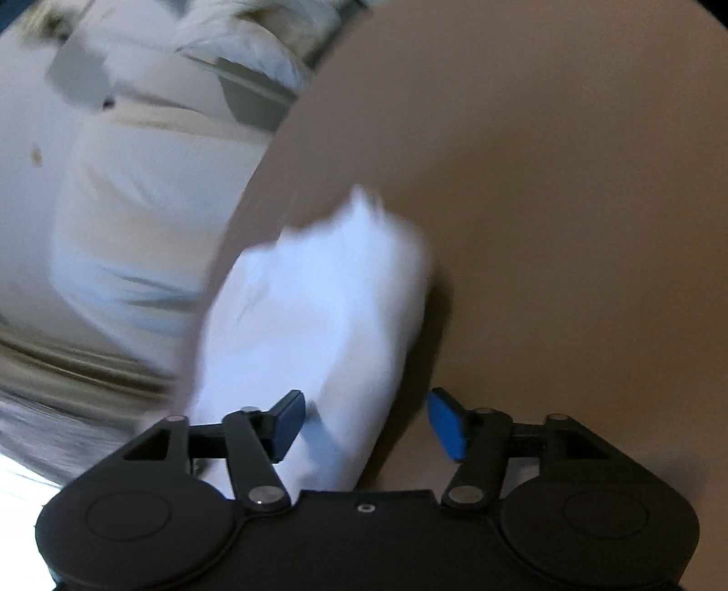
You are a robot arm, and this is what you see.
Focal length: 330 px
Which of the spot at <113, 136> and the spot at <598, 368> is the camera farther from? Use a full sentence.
Of the spot at <113, 136> and the spot at <598, 368>, the camera is farther from the spot at <113, 136>.
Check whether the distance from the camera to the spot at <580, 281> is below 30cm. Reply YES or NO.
YES
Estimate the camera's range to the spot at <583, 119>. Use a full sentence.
The camera is separated from the spot at <583, 119> by 12.2cm.
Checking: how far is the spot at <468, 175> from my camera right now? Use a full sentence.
The picture puts the spot at <468, 175> at a depth of 18.1cm.
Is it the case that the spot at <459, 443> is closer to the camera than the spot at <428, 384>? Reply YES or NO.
YES
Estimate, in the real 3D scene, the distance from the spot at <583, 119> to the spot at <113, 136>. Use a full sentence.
Between the spot at <583, 119> and the spot at <113, 136>, the distance is 110.3cm.
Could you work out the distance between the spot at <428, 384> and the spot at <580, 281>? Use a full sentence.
Taking depth into account, the spot at <428, 384> and the spot at <580, 281> are 8.9cm apart.
